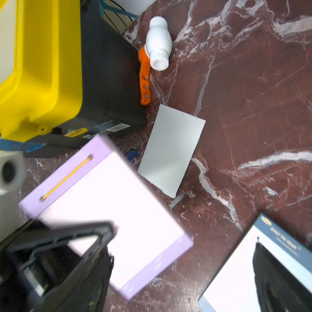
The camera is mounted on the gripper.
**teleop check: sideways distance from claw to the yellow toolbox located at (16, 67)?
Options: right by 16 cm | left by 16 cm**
left by 16 cm

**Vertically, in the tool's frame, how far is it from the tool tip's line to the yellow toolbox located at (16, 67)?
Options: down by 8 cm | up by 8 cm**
up by 8 cm

